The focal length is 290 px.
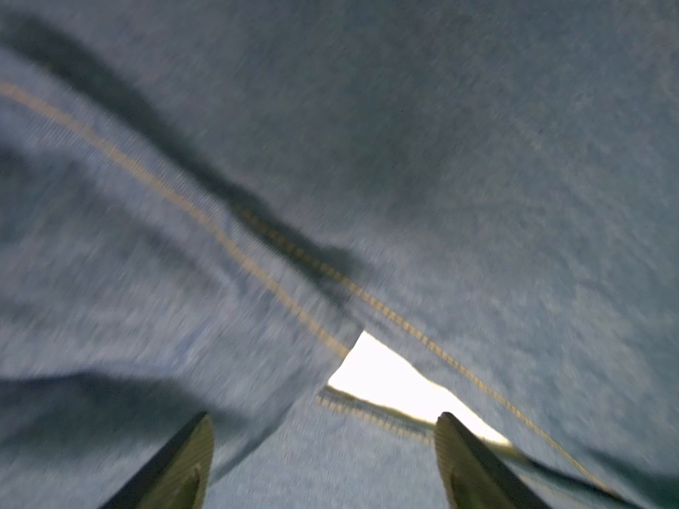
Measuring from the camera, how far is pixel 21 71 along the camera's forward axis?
0.330 feet

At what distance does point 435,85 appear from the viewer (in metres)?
0.118

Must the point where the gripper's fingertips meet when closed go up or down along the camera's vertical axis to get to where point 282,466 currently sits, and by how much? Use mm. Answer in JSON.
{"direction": "down", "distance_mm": 71}

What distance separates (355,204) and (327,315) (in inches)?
2.12

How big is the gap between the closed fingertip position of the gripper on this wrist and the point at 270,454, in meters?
0.104

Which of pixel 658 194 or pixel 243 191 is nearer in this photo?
pixel 243 191

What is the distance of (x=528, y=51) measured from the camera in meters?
0.118

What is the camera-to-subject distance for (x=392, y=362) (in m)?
0.158

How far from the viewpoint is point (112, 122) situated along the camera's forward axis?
4.28 inches

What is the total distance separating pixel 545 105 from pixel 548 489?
0.226 metres

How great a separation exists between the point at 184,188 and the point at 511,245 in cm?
15.2

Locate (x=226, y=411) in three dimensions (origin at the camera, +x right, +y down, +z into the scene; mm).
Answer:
(-64, 83, 155)

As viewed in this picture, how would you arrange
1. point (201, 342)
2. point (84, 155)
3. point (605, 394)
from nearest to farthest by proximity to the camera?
point (84, 155) < point (201, 342) < point (605, 394)

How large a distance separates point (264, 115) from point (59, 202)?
0.308 ft

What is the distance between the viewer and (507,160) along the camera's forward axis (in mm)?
130

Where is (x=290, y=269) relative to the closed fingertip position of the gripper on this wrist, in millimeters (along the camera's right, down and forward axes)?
(-18, -47, 42)

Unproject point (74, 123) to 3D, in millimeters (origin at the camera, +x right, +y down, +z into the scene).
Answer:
(-104, -48, 107)

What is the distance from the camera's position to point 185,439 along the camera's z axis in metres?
0.074

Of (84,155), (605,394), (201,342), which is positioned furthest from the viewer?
(605,394)

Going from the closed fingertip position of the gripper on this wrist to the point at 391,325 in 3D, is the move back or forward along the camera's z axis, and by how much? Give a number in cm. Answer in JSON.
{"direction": "forward", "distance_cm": 5.7}

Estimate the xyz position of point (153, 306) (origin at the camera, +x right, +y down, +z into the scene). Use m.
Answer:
(-0.090, 0.024, 0.132)

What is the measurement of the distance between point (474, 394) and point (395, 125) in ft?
0.480

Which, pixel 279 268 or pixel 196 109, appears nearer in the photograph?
pixel 196 109

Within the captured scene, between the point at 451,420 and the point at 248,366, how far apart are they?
0.337ft

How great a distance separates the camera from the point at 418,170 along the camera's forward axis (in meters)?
0.127

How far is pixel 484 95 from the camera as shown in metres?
0.121
